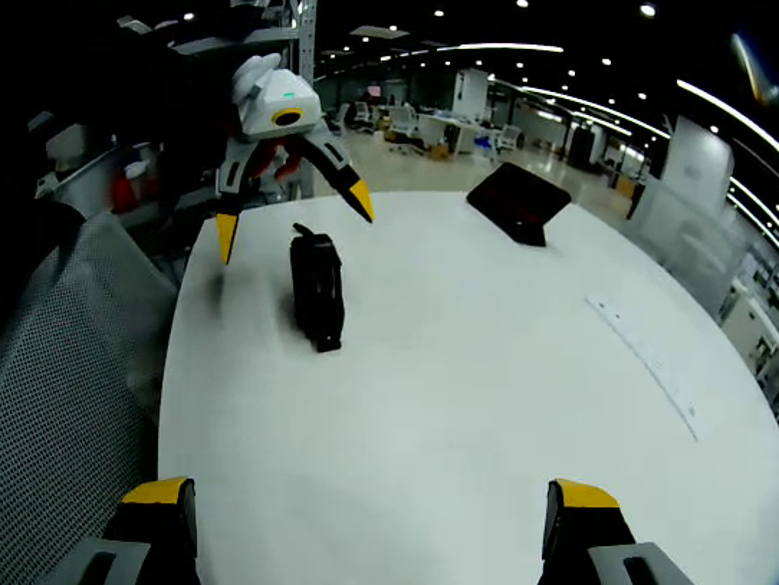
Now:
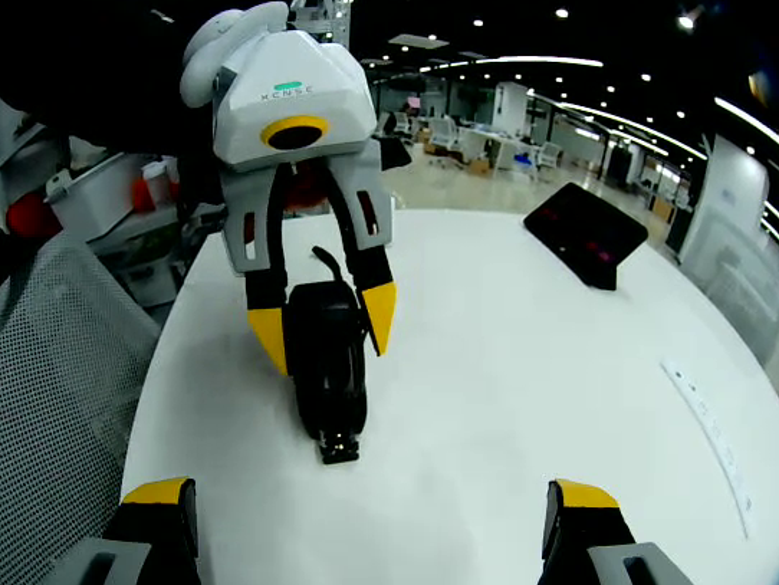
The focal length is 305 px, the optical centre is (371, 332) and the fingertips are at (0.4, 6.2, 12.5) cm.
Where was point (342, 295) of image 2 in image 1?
[326, 239]
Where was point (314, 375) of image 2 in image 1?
[309, 281]
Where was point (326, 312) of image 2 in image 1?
[317, 247]
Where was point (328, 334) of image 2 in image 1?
[318, 256]
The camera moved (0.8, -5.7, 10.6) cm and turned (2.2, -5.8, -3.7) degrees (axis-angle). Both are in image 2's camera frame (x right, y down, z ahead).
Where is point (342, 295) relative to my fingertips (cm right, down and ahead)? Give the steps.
In image 1: (326, 239)
Lens distortion: too large to triangulate
Depth by eye ~ 17.7 cm
Right of the camera = (x - centre x) * depth / focal length = (342 - 371) * 17.7 / 305 = -1.7 cm
Down from the camera = (y - centre y) * depth / focal length = (295 - 332) * 17.7 / 305 = -2.1 cm
Offset = (right, down, depth) - fingertips = (-1.7, -2.1, 17.7) - (0.4, 6.2, 12.5) = (-2.1, -8.3, 5.2) cm
Is that point where the fingertips would close? no
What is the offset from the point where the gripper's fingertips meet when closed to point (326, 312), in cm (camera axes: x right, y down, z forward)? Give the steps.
In image 1: (317, 247)
Lens distortion: too large to triangulate
Depth by eye ~ 16.8 cm
Right of the camera = (x - centre x) * depth / focal length = (326 - 371) * 16.8 / 305 = -2.5 cm
Down from the camera = (y - centre y) * depth / focal length = (312 - 332) * 16.8 / 305 = -1.1 cm
Offset = (right, down, depth) - fingertips = (-2.5, -1.1, 16.8) - (0.4, 6.2, 12.5) = (-2.9, -7.3, 4.3) cm
Is that point where the fingertips would close? no
